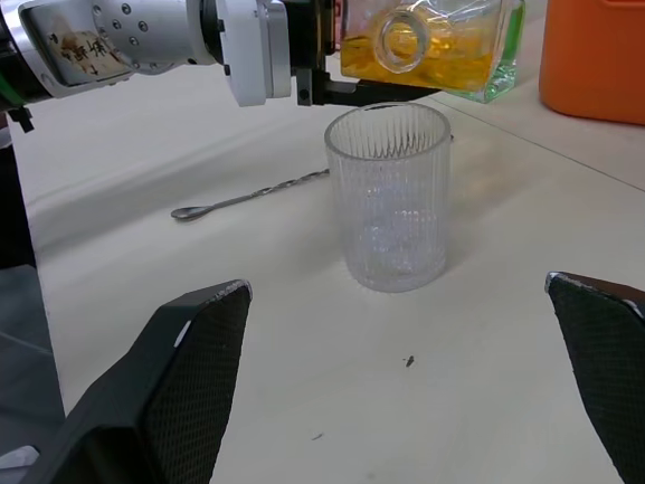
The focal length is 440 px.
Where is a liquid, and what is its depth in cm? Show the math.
Pixel: (453, 65)
Endpoints: (341, 45), (491, 61)
Apparent span = sqrt((491 - 341)**2 + (61 - 45)**2) = 151 px
True span ~ 8.2 cm
Distance from the camera = focal length * true span / apparent span = 440 * 8.2 / 151 = 23.9 cm
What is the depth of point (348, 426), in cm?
21.4
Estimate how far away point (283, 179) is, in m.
0.38
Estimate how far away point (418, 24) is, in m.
0.22
